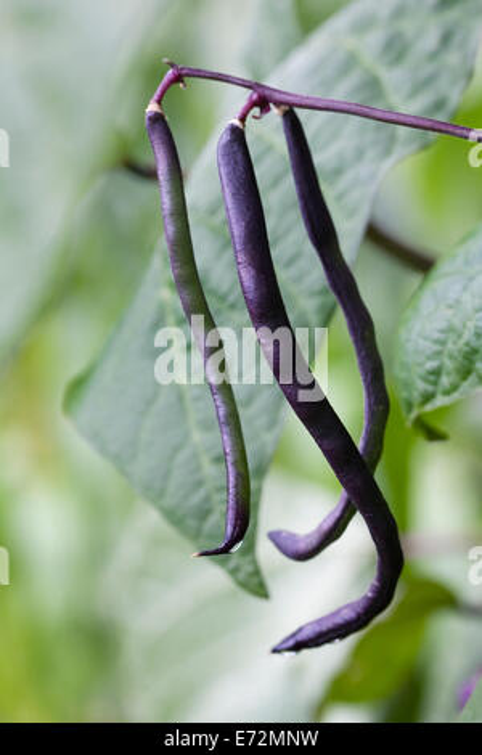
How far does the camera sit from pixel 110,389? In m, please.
Close to 0.548 m.
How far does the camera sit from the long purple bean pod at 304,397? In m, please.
Close to 0.398 m.
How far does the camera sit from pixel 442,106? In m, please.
Close to 0.544 m.
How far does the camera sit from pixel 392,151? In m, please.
Close to 0.537 m.
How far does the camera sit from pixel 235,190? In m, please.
Close to 0.401 m.
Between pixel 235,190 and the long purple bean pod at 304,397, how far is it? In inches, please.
That's roughly 2.1 in.
